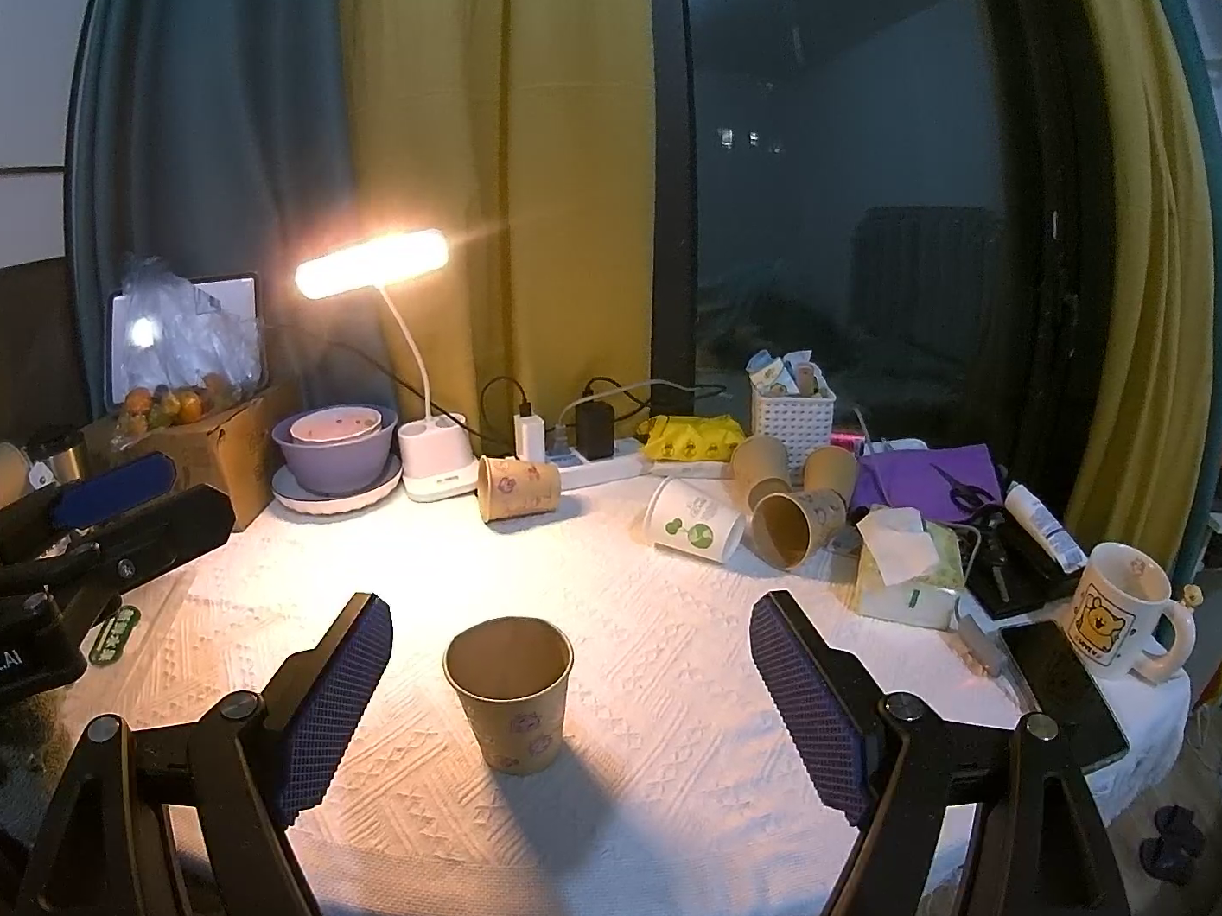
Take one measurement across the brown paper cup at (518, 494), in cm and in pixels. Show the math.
True span ~ 6.1 cm
Endpoints: (518, 460), (518, 516)
Apparent span = 516 - 460 = 56 px
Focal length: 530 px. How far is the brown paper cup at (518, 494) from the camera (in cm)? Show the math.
Depth = focal length * true span / apparent span = 530 * 6.1 / 56 = 57.7 cm
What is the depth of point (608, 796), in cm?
26.8
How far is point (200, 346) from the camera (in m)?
0.554
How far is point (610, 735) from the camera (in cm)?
31.4
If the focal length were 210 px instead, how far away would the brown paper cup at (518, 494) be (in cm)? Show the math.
Depth = focal length * true span / apparent span = 210 * 6.1 / 56 = 22.9 cm
